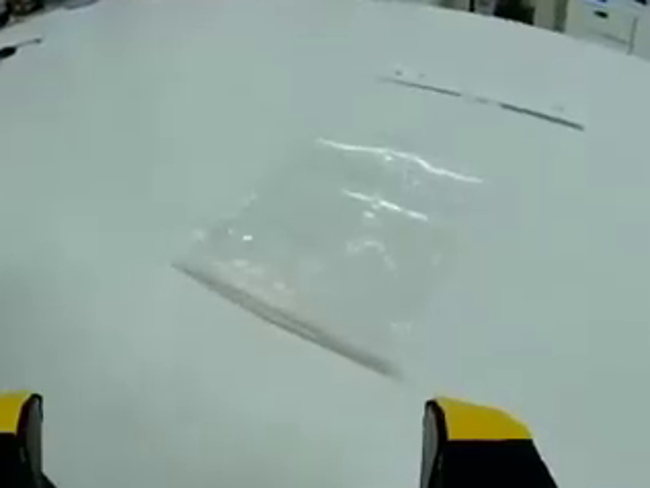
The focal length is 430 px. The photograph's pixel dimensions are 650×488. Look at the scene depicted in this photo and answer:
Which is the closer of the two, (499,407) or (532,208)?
(499,407)

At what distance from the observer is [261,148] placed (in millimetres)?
419

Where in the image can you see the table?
(638,283)

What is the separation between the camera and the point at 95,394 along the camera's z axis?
0.689 feet

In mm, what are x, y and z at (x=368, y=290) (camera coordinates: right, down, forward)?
(29, 30, 283)

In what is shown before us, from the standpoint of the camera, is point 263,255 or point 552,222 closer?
point 263,255

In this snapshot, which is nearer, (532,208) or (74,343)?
(74,343)

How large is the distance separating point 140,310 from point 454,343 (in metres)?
0.197

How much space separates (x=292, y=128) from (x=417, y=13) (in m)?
0.694

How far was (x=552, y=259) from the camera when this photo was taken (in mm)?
304

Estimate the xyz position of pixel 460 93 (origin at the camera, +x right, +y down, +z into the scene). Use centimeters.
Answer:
(18.9, -19.3, 54.0)

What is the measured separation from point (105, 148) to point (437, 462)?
0.455 metres

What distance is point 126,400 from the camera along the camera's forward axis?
0.691 ft

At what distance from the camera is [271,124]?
46.2cm

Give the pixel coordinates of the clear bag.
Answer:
(341, 242)

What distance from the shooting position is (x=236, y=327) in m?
0.256

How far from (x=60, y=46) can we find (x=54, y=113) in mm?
524

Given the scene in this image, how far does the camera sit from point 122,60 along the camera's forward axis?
2.250ft

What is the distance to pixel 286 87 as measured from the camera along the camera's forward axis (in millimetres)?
547
